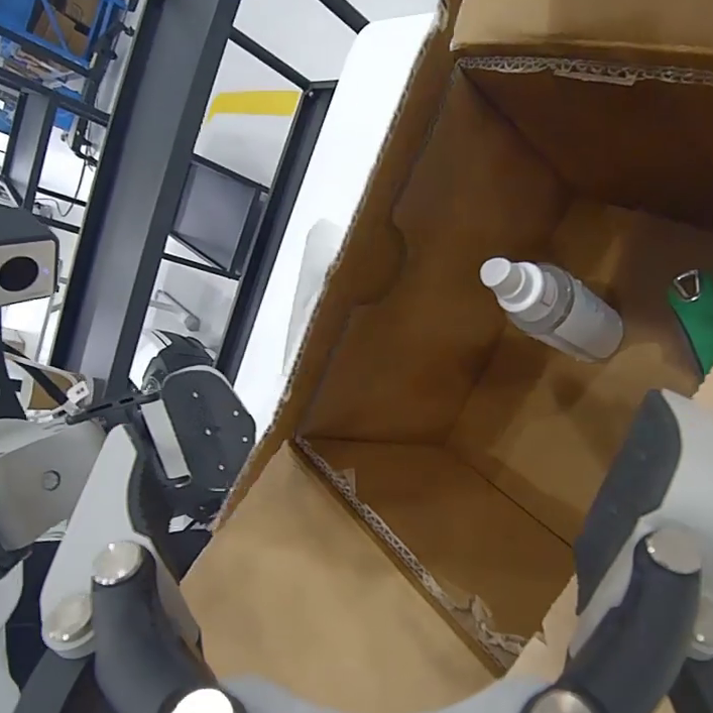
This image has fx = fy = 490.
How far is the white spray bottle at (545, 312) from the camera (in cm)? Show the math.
Physical span ≈ 4.0 cm
Edges: (528, 335), (573, 276)
Span in pixels = √((573 − 528)² + (335 − 276)²) = 74 px
Depth = focal length × physical span ÷ span in pixels = 490 × 4.0 ÷ 74 = 26.5 cm
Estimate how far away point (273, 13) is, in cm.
187.3
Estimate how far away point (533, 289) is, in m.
0.251
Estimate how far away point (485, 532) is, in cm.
28.0
